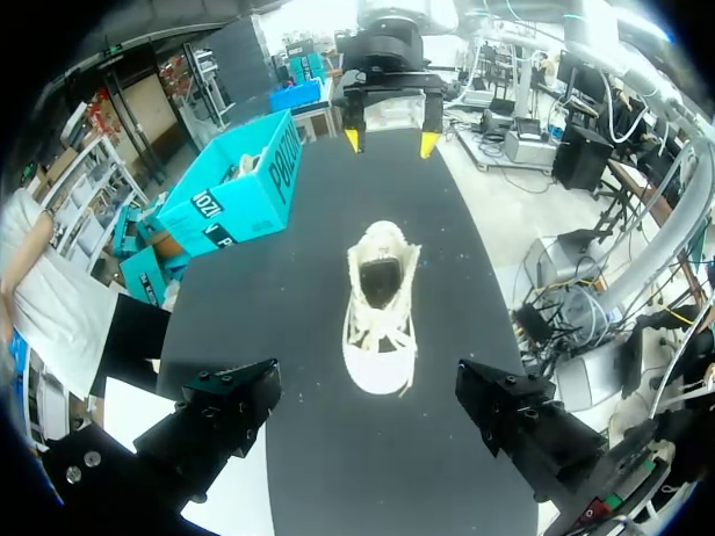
**How far into the scene is the surface at (522,405), counting from the camera?
1: 11.3 centimetres
2: 5.6 centimetres**
2

**distance from camera to the surface at (507,159)?
1: 109.7 centimetres
2: 159.9 centimetres**
2

**please estimate depth for the teal shoebox located at (238,190)
1: 40.9 centimetres
2: 71.1 centimetres
3: 214.9 centimetres
4: 123.6 centimetres**
1

